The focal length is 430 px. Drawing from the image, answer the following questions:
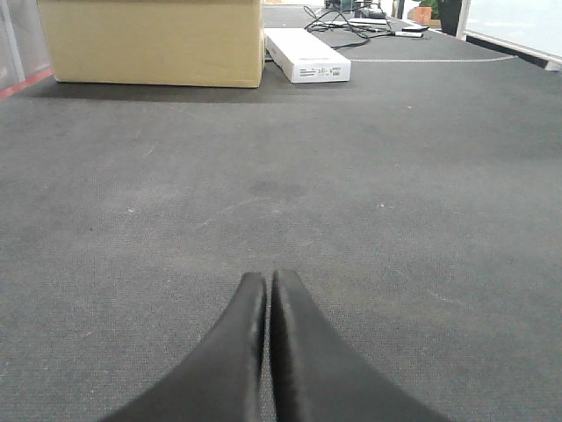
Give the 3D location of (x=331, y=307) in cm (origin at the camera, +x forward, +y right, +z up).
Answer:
(34.6, 4.9, -9.2)

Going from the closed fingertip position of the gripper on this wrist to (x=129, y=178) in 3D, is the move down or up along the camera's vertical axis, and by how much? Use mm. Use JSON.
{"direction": "up", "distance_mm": 48}

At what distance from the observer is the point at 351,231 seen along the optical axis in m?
0.444

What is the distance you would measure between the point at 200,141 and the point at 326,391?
24.90 inches

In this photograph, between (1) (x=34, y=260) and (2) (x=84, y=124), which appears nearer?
(1) (x=34, y=260)

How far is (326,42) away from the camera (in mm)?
1562

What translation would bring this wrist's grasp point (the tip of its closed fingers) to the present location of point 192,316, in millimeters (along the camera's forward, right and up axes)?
(216, -60, -66)

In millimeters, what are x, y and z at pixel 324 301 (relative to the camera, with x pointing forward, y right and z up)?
(351, 44, -89)

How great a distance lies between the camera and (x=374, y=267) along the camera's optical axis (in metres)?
0.391

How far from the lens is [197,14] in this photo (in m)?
0.898

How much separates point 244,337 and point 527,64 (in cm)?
139.0

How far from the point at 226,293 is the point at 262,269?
0.142ft

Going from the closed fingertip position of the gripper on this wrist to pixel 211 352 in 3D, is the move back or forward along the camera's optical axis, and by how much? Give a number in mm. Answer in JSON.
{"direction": "back", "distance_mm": 43}

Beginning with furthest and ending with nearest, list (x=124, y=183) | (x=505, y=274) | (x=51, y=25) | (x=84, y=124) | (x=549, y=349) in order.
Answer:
(x=51, y=25), (x=84, y=124), (x=124, y=183), (x=505, y=274), (x=549, y=349)

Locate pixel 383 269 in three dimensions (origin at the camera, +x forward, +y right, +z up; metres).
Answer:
(0.390, 0.101, -0.069)

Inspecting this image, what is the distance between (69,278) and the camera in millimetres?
375

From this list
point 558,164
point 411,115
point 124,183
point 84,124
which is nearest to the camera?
point 124,183

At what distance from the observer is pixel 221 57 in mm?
939

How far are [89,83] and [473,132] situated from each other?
0.801m

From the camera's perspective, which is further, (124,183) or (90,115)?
(90,115)

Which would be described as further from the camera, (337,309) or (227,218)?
(227,218)

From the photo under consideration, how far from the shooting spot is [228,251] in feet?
1.352

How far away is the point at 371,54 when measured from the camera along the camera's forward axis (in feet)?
4.470

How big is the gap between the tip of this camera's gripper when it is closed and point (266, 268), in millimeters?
271

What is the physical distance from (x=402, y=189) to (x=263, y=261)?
22.5 cm

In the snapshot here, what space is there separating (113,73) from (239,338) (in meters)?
0.984

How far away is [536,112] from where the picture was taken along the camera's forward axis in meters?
0.818
